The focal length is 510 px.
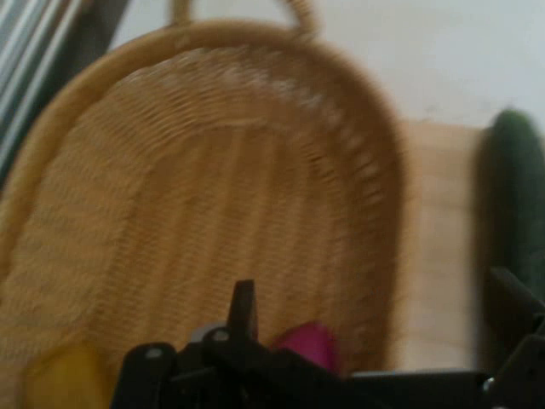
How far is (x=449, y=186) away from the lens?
1.208 ft

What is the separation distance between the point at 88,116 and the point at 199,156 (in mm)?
86

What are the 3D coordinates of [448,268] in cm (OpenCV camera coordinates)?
(11.7, 4.4, 34.7)

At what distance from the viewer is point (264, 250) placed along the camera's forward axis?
1.207 ft

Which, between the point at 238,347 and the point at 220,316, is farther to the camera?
the point at 220,316

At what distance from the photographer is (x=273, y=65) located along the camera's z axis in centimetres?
38.7

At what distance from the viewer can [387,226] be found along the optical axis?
0.320 meters

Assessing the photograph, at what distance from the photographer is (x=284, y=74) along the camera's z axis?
1.274 feet

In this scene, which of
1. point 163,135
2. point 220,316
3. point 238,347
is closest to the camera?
point 238,347

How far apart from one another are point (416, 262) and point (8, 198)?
0.274 metres

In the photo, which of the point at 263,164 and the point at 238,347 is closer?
the point at 238,347

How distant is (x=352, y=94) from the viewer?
14.11 inches

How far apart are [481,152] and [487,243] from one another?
0.069m

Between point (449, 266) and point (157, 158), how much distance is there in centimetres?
23.3

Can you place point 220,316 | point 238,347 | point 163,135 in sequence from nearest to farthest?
point 238,347 < point 220,316 < point 163,135

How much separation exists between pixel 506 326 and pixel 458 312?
191mm

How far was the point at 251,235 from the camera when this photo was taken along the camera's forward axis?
374 millimetres

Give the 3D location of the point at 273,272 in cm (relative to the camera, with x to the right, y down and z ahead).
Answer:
(0.0, 4.8, 36.1)

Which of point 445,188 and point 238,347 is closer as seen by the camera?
point 238,347

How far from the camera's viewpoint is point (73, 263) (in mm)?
374

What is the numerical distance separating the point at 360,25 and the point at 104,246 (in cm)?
27.2

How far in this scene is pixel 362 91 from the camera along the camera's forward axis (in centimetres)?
34.8

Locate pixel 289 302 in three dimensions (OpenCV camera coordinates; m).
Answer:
(0.012, 0.068, 0.351)
